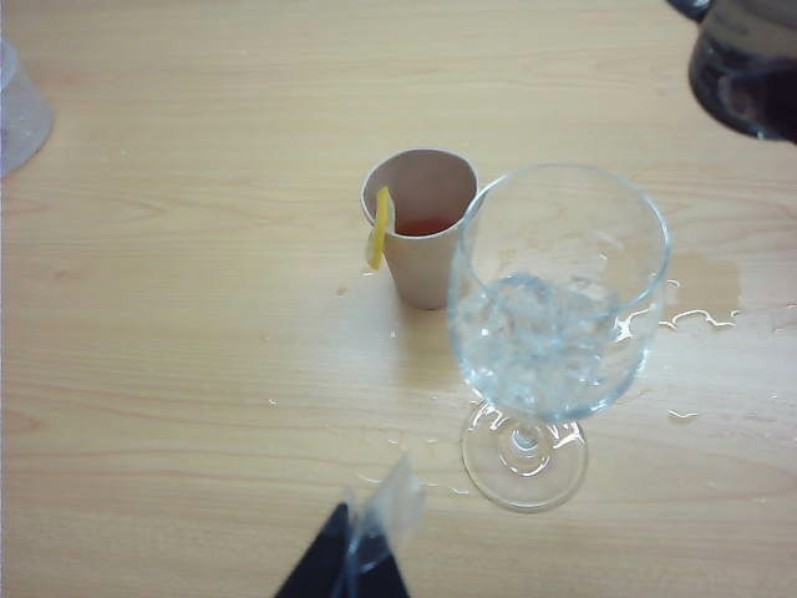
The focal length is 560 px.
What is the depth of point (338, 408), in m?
0.371
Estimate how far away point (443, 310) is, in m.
0.405
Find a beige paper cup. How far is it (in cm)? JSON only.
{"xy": [432, 186], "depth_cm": 38.1}
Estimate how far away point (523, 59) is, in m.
0.556
